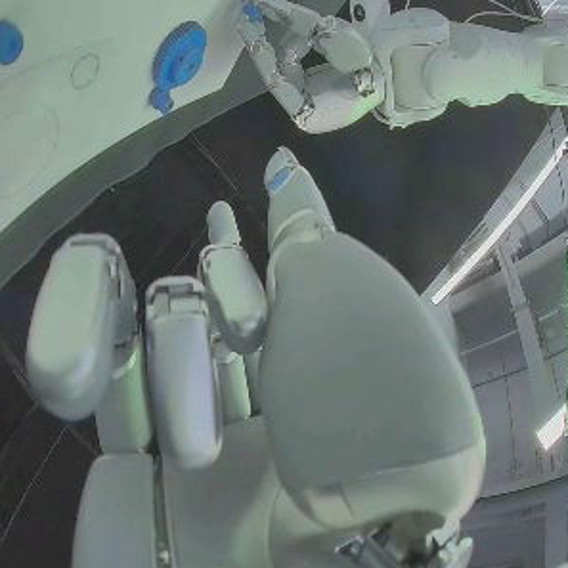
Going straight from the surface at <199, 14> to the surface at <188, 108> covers 156 mm.
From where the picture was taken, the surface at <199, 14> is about 183 mm away.
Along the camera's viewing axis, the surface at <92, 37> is 110 mm out.
